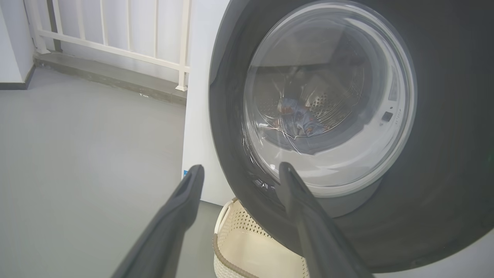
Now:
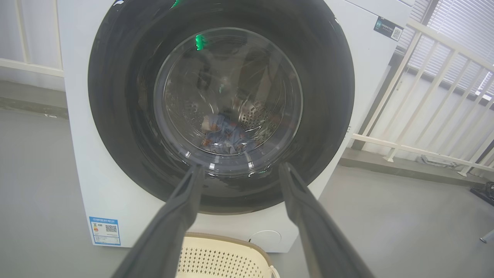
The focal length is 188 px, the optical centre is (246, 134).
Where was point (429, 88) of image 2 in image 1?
out of view
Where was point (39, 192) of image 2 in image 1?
[140, 152]
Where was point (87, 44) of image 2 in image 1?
[208, 34]
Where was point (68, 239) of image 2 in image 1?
[163, 188]
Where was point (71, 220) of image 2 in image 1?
[164, 175]
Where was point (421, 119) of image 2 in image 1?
out of view
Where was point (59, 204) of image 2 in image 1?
[154, 162]
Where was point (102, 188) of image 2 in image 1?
[198, 148]
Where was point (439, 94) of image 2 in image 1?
out of view
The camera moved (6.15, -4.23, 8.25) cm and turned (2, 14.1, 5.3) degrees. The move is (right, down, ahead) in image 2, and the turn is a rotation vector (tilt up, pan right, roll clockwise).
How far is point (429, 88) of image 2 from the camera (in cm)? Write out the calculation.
Same point in image 1: out of view, so can't triangulate
Depth ~ 128.5 cm
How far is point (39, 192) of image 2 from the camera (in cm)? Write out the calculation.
Same point in image 1: (140, 152)
Lens distortion: too large to triangulate
Depth ~ 60.3 cm
